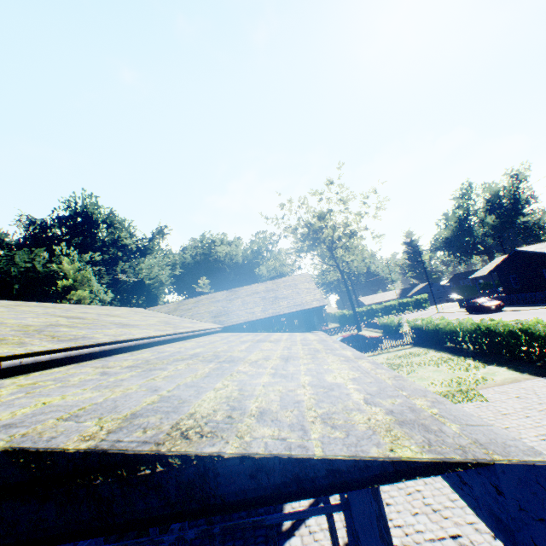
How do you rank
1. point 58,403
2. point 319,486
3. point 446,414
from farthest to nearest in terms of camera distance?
point 58,403 → point 446,414 → point 319,486

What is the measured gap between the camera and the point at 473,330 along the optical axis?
51.7ft

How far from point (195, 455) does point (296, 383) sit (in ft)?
4.51

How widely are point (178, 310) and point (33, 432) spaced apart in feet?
47.2

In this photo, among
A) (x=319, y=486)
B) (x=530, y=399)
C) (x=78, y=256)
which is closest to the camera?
(x=319, y=486)

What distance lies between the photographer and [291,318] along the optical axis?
73750mm

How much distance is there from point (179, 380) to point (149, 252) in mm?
50887

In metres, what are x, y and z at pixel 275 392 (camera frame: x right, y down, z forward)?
(0.02, 0.96, 2.19)

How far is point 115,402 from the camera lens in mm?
1975

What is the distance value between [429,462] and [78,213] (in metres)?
51.6

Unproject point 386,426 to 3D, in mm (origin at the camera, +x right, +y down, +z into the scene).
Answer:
(617, 834, 1479)

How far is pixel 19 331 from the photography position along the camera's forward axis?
4.09 metres

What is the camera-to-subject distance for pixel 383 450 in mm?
1218

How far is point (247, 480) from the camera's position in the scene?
46.9 inches

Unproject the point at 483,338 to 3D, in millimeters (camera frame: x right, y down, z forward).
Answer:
(12734, 3952, 16531)

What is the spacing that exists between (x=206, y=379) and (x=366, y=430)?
5.60 feet

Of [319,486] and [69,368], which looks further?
[69,368]

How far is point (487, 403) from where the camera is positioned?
370 inches

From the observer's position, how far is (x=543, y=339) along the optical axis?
1136 cm

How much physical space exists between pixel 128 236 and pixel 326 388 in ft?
158

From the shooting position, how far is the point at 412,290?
72.9 metres

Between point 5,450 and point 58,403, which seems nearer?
point 5,450

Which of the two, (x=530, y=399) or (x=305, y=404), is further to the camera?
(x=530, y=399)
